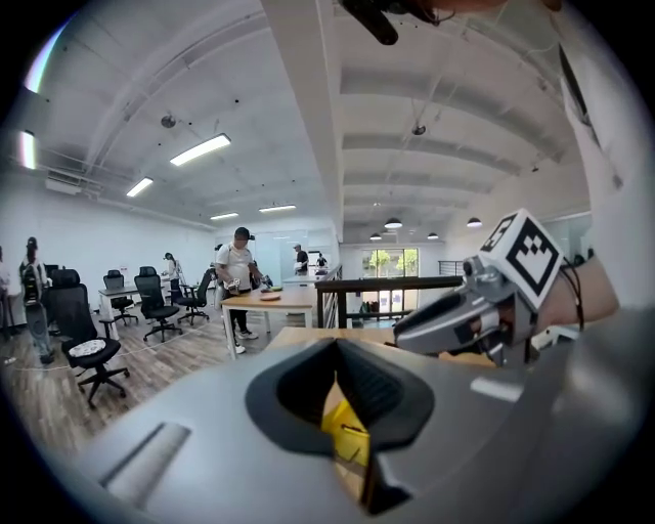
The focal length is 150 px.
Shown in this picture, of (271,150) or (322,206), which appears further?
(322,206)

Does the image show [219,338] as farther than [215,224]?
No

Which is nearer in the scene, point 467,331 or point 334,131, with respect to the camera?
point 467,331

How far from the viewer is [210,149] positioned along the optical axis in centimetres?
158.5

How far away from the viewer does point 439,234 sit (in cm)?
582.2

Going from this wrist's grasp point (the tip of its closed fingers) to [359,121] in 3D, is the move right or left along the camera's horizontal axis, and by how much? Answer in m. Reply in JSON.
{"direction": "right", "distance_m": 0.538}

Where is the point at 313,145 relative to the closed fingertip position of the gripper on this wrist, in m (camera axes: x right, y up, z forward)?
(-0.158, 1.063, 1.054)

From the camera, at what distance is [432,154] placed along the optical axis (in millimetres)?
2749

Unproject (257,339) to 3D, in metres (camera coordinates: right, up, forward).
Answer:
(-1.107, -1.179, 2.060)

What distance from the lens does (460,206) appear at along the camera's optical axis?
16.492ft

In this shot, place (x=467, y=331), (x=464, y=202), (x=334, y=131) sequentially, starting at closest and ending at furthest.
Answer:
1. (x=467, y=331)
2. (x=334, y=131)
3. (x=464, y=202)

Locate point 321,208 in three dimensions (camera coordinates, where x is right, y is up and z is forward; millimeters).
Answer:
(-323, 1899, 5359)

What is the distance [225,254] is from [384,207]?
220.69 inches

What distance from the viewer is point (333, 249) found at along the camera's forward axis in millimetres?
5315

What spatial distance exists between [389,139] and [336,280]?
139.11 inches

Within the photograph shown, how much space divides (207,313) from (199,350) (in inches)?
71.96

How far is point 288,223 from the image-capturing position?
5.376 meters

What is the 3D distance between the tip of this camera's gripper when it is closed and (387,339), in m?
0.742

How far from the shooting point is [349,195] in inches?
208.92

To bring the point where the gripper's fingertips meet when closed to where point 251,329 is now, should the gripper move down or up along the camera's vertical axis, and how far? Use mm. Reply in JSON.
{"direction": "down", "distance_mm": 1130}

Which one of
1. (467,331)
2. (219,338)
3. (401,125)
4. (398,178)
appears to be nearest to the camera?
(467,331)

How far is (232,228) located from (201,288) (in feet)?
10.776

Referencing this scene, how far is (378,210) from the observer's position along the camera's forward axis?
574.3 cm

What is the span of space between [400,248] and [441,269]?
2.094m

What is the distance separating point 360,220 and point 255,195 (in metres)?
3.925

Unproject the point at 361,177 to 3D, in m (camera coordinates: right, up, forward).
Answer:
(0.910, 2.473, 4.196)

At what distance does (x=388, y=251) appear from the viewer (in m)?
5.759
